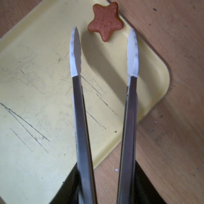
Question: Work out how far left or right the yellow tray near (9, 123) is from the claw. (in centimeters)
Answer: 14.2 centimeters to the left

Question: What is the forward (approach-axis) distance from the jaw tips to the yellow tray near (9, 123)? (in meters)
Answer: 0.074 meters

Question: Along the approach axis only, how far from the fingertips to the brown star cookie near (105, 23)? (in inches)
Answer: 5.3 inches

